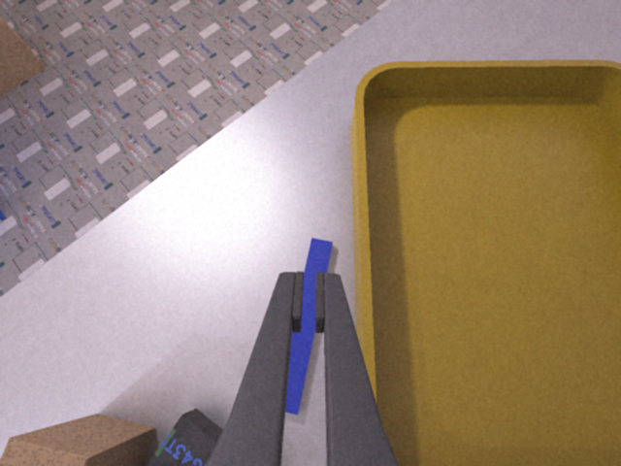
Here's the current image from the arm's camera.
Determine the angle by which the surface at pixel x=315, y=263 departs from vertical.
about 90 degrees
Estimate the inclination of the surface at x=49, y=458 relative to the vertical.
about 90 degrees
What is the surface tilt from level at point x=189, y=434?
about 0 degrees
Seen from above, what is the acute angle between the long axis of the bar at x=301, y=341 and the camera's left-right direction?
about 78 degrees
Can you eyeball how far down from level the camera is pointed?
about 71 degrees
